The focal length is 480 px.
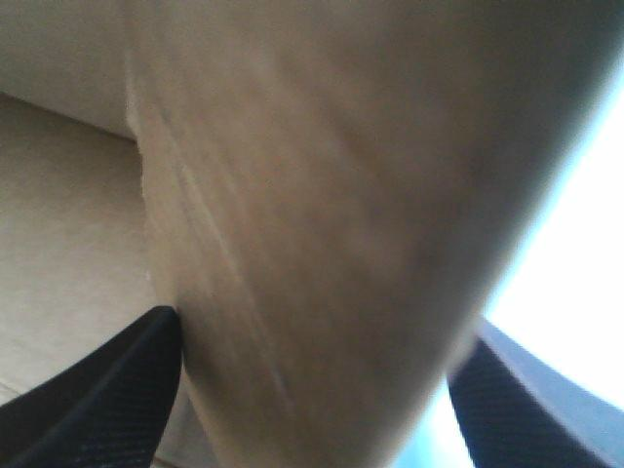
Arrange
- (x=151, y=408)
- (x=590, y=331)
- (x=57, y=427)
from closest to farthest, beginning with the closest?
(x=57, y=427) < (x=151, y=408) < (x=590, y=331)

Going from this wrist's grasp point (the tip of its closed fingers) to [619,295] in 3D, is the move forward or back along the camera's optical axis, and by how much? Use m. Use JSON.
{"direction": "forward", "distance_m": 0.051}

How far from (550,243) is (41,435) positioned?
17.4 cm

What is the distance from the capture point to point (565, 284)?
0.576 ft

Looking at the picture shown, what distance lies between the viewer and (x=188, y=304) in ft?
0.415

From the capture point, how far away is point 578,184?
0.195m

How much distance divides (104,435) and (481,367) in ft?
0.236

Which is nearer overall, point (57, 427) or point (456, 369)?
point (57, 427)

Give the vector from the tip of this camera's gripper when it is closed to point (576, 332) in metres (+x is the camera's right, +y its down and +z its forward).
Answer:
(0.090, 0.010, 0.045)

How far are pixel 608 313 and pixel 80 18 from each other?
0.845 ft

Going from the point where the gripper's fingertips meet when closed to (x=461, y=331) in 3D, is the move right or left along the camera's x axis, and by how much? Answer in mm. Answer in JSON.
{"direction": "right", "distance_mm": 34}

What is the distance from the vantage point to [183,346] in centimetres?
13.0

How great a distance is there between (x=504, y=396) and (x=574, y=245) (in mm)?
114

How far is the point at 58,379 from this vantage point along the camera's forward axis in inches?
3.24

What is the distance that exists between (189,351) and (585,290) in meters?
0.139

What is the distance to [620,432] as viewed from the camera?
70 mm

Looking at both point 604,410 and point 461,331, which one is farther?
point 461,331

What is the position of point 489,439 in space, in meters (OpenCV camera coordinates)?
(0.036, 0.045, 0.097)

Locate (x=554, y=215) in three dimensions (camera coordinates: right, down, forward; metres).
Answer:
(0.095, 0.002, 0.188)

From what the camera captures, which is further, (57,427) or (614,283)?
(614,283)

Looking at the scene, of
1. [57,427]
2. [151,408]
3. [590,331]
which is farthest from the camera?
[590,331]

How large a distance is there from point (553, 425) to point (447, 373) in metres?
0.050

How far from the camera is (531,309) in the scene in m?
0.171

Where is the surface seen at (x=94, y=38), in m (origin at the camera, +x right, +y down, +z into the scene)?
(-0.101, -0.081, 0.227)

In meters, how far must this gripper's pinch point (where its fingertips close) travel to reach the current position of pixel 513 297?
0.087

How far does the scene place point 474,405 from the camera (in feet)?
0.341

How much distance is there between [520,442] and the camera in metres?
0.084
